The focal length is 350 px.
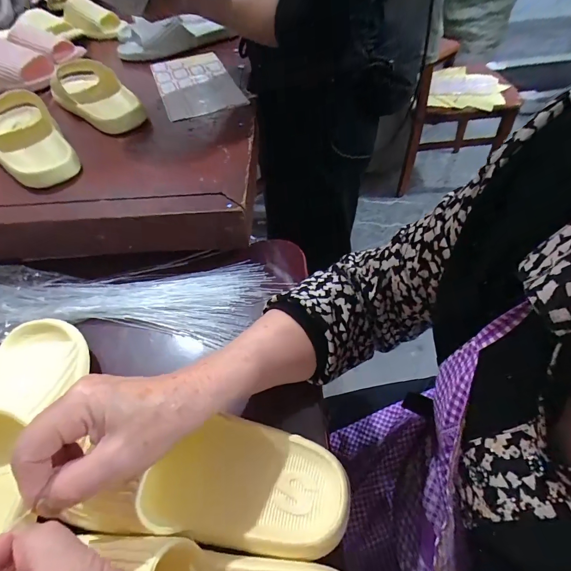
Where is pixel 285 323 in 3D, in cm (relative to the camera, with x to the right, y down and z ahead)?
(0.0, 3.4, 31.2)

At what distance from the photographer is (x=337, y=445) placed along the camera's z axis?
0.539 m

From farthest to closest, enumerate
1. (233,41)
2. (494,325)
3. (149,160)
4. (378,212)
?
(378,212) → (233,41) → (149,160) → (494,325)

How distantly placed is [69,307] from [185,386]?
10.21 inches

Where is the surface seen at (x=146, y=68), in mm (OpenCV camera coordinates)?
(-287, -447, 717)

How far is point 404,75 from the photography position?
0.597 m

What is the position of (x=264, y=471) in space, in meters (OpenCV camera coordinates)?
(-0.017, 0.154, 0.290)

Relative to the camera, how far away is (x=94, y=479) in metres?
0.201

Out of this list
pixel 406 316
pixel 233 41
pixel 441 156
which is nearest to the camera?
pixel 406 316

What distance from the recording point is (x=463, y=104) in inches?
54.53

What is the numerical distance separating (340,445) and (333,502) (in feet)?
0.938

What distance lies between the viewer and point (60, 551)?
7.14 inches

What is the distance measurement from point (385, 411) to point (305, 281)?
11.62 inches

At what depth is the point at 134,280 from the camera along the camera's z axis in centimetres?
44.7

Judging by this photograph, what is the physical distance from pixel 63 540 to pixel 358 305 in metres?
0.266

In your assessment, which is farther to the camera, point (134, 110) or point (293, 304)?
point (134, 110)

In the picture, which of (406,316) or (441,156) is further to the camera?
(441,156)

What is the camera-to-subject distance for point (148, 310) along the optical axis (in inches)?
16.26

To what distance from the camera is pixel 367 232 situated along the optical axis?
4.942 feet

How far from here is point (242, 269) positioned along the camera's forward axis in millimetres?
445

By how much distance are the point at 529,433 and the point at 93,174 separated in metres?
0.536

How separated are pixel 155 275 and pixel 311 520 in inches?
12.70

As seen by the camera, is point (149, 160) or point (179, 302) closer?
point (179, 302)
